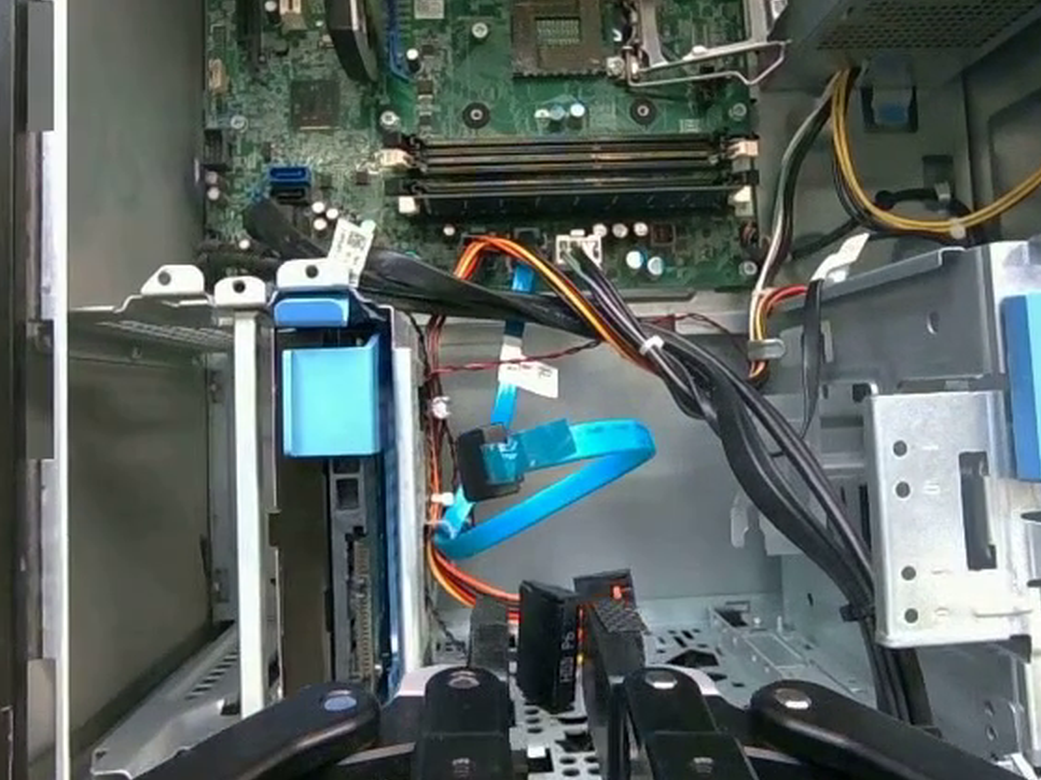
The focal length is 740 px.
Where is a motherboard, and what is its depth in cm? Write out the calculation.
Position in the image: (437, 60)
Opposite edges: (206, 93), (750, 93)
Span in pixels = 750 − 206 = 544 px
Actual span ≈ 24.2 cm
Depth = focal length × actual span ÷ span in pixels = 740 × 24.2 ÷ 544 = 32.9 cm
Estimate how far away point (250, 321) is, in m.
0.183
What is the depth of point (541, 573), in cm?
33.4
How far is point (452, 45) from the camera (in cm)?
33.1
